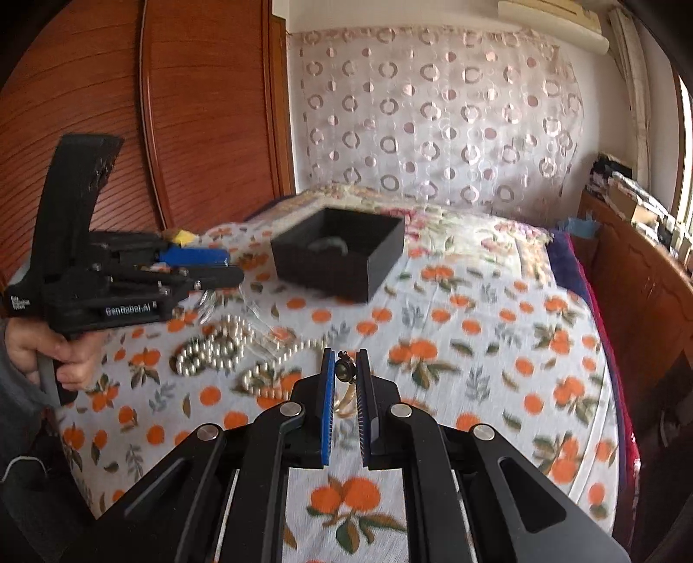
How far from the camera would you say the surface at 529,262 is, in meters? 0.870
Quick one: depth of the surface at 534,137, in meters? 1.313
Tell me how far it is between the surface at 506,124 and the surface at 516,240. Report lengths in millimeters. 1110
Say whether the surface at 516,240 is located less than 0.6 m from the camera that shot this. No
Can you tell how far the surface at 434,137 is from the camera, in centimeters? 168.4
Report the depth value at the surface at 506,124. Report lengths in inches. 54.1
